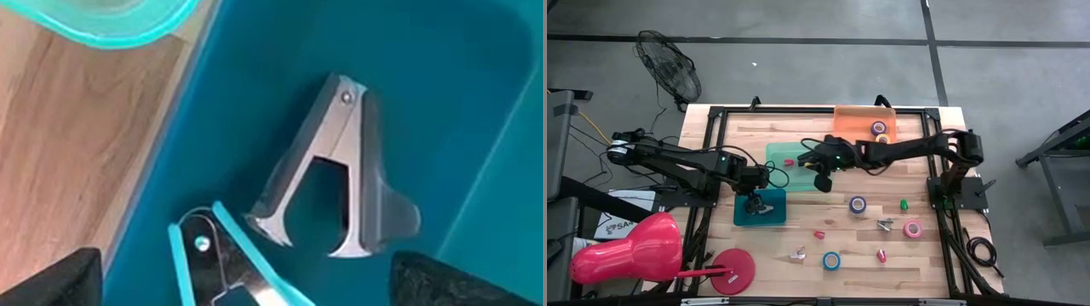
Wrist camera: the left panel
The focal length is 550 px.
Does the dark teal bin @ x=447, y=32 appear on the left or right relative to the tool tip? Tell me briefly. The dark teal bin @ x=447, y=32? right.
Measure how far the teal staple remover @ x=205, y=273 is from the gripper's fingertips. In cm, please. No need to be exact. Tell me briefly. 6 centimeters.
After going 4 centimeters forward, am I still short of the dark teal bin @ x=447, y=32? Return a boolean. True
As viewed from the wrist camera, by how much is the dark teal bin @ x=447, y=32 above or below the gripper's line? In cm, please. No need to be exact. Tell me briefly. 4 centimeters up relative to the gripper axis.
